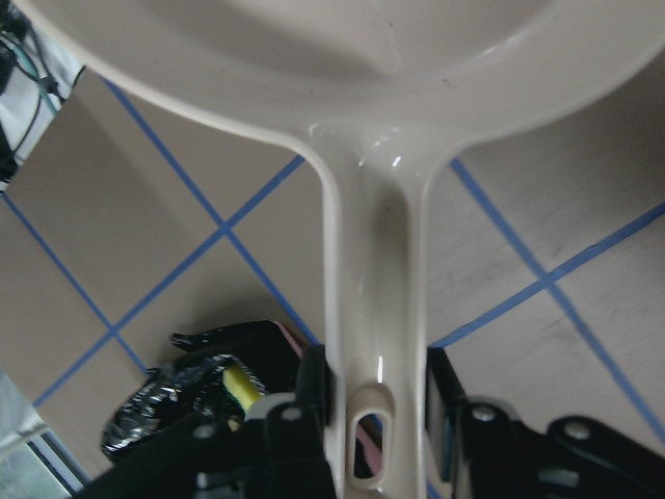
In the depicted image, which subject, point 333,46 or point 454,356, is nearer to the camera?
point 333,46

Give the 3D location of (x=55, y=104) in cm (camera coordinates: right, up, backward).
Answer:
(-33.8, 17.3, -57.6)

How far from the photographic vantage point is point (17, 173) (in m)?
0.605

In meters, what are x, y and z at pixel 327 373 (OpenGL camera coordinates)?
(-0.003, -0.036, -0.138)

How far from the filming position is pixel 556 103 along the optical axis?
0.480 feet

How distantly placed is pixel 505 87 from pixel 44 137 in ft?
1.942

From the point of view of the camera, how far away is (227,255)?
0.538m

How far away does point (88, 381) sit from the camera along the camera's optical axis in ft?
2.112

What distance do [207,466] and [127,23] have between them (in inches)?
4.85

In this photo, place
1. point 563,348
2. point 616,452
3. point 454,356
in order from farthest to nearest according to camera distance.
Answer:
point 454,356
point 563,348
point 616,452

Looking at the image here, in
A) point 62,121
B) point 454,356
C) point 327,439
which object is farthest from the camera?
point 62,121

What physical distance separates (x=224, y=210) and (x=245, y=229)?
1.18 inches

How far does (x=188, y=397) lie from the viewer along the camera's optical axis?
0.511 metres

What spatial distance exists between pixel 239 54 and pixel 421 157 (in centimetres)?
7.3

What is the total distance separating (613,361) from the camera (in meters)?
0.437

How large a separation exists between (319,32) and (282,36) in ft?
0.043

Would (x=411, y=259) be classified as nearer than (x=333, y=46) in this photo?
Yes

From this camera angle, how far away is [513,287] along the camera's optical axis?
44.8cm

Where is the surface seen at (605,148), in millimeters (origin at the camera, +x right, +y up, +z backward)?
(222, 83, -398)

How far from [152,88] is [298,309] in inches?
16.37

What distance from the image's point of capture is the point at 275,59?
0.167 meters

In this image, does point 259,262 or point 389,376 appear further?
point 259,262

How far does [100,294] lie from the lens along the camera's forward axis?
1.984 feet
